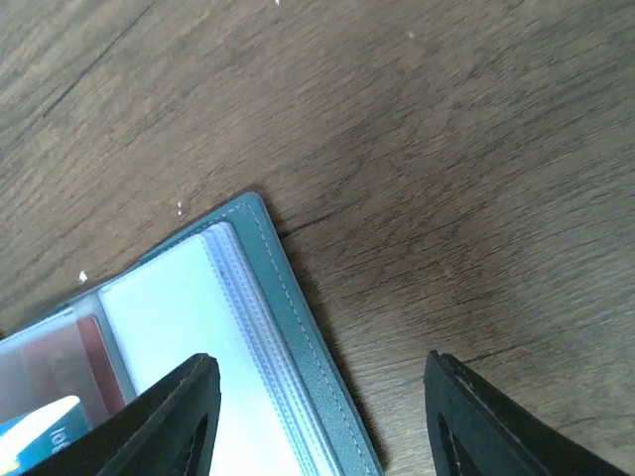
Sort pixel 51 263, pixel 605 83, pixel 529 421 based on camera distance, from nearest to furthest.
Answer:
pixel 529 421, pixel 605 83, pixel 51 263

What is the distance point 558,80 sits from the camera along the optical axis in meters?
0.101

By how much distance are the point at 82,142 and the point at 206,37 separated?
0.074m

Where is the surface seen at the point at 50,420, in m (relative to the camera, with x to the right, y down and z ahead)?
(-0.095, 0.066, 0.137)

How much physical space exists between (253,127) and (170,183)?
1.64 inches

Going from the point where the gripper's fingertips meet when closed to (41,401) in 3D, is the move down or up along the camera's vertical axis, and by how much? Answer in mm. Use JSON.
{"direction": "down", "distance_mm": 32}

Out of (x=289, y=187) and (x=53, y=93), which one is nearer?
(x=289, y=187)

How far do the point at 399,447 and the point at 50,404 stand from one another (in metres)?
0.126

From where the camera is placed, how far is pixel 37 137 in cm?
17.7

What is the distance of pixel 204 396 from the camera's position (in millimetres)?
89

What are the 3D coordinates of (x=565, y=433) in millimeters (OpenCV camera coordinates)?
(68, 53, 104)

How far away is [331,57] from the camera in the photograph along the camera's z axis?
123 mm

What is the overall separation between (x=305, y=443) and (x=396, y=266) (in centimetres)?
6.4

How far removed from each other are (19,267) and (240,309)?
0.134 m

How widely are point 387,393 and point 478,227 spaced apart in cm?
5.8

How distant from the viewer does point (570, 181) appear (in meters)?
0.101

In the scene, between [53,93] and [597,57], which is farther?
[53,93]

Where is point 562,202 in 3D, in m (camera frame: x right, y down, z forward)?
(0.065, -0.009, 0.102)

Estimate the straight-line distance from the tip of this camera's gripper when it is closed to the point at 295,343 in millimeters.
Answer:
30

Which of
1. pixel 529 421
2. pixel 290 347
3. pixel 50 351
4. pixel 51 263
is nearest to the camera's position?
pixel 529 421

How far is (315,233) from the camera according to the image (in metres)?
0.128

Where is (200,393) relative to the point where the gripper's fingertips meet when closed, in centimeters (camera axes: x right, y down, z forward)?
(-2.7, 0.0, -1.0)

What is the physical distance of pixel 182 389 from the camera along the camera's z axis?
0.246 feet

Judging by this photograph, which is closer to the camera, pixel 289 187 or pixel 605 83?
pixel 605 83

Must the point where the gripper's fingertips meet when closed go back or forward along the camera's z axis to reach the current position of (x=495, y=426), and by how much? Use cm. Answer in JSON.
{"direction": "back", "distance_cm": 3.2}

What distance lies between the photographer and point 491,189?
10.8cm

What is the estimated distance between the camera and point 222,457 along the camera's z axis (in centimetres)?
13.1
